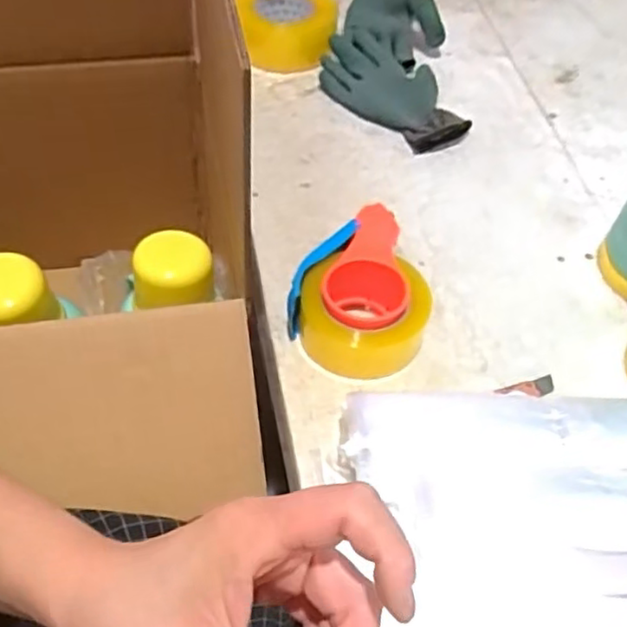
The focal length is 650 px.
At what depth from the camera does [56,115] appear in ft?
2.980

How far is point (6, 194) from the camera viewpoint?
3.185 feet

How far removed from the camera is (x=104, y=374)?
0.583 m

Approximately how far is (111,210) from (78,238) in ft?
0.241

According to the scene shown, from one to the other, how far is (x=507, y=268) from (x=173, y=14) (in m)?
0.487

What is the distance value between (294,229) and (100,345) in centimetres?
26.4

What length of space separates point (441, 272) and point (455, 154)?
199 mm

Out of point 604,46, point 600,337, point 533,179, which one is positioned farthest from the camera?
point 604,46

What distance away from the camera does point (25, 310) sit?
24.32 inches

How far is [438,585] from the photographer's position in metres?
0.434

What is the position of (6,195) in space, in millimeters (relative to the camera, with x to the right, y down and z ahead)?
(-443, -155, 973)

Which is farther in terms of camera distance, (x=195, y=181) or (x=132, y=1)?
(x=195, y=181)

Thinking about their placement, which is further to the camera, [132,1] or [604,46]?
[604,46]

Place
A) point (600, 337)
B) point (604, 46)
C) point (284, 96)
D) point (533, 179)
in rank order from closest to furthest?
point (600, 337)
point (533, 179)
point (284, 96)
point (604, 46)

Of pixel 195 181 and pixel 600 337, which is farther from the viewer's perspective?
pixel 195 181

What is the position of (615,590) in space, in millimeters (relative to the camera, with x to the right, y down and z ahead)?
(209, 194, 431)

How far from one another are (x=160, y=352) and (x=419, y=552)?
0.959 ft

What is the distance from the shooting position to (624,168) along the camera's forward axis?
85.6 centimetres

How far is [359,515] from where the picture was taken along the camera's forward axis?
208 millimetres

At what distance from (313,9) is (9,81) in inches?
15.63

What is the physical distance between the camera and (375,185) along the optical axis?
80.5 cm

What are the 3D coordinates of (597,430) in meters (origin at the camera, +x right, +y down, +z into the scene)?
(0.223, 0.099, 0.524)

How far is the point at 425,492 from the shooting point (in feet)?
1.548
